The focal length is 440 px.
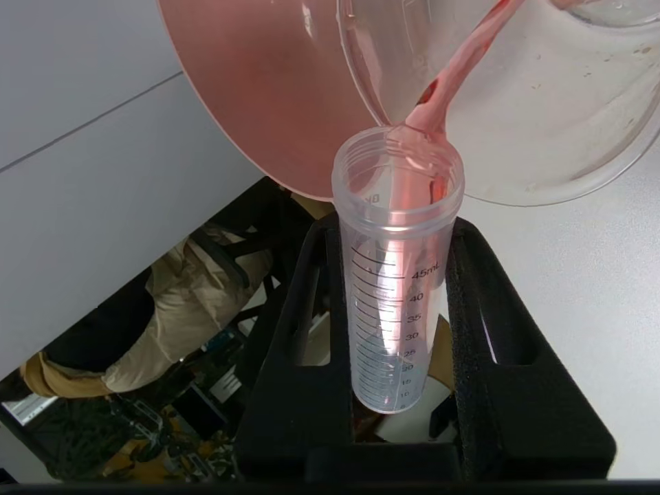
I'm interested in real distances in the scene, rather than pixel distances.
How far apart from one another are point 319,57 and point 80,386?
1069 mm

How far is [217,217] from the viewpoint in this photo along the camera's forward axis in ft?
3.41

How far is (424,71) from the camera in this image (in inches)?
9.47

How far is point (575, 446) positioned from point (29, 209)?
0.46 m

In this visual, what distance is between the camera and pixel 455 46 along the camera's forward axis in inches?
8.71

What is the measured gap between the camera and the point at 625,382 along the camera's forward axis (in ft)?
0.93

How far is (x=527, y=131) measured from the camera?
22.2 cm

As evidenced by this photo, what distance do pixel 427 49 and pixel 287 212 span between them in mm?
993

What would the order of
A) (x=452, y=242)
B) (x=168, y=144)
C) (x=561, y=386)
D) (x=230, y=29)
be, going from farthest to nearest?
(x=168, y=144), (x=230, y=29), (x=452, y=242), (x=561, y=386)

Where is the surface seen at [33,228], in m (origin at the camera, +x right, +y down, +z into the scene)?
(-0.276, -0.018, 0.429)

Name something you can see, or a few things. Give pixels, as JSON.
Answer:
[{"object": "beaker", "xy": [561, 102]}]

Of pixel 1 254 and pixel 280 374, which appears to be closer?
pixel 280 374

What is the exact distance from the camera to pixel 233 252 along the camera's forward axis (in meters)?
1.08

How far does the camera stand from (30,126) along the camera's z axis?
0.33 metres

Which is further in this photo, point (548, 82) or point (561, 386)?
point (548, 82)

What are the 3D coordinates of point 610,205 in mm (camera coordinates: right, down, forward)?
(141, -21, 213)

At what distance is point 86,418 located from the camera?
2.59 m

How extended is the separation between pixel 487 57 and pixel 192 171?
0.46 m
